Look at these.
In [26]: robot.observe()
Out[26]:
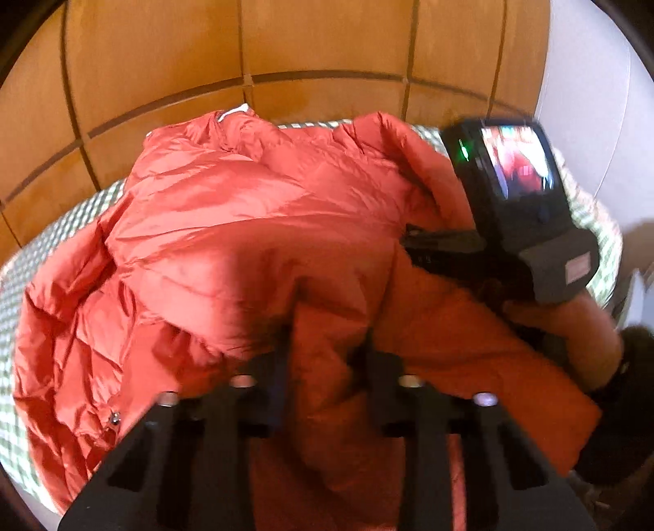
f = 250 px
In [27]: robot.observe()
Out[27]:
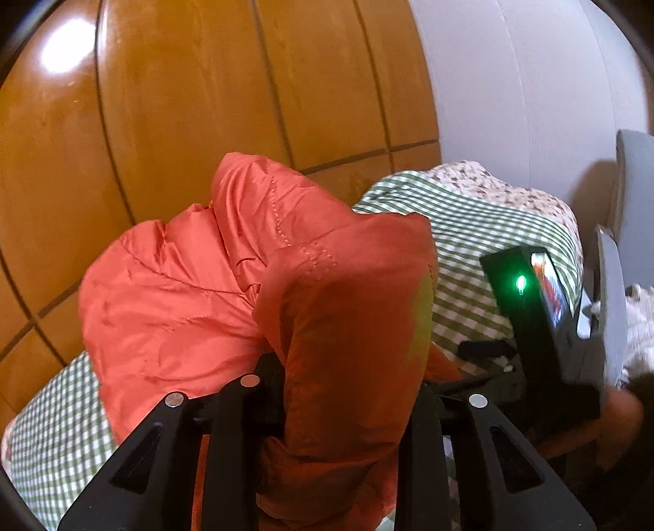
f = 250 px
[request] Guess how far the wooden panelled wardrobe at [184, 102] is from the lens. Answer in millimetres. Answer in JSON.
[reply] {"result_mm": 348}
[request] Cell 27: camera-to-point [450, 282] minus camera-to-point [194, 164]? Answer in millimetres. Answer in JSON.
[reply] {"result_mm": -93}
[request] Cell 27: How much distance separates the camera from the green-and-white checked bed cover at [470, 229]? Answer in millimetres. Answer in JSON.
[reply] {"result_mm": 456}
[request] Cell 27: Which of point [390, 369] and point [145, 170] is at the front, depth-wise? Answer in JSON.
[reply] {"result": "point [390, 369]"}
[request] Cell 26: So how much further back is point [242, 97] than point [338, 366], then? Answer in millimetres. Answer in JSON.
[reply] {"result_mm": 272}
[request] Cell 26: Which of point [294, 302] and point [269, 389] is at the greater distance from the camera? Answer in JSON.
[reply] {"result": "point [294, 302]"}
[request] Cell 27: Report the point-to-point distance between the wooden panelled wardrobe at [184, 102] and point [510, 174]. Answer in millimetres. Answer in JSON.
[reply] {"result_mm": 1120}
